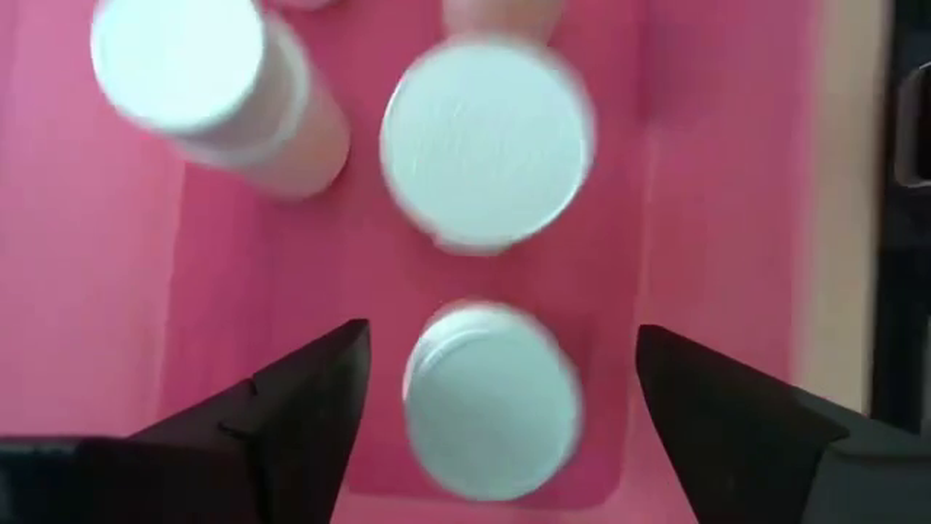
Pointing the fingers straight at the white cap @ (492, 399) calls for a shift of 5 mm to the left and 2 mm down.
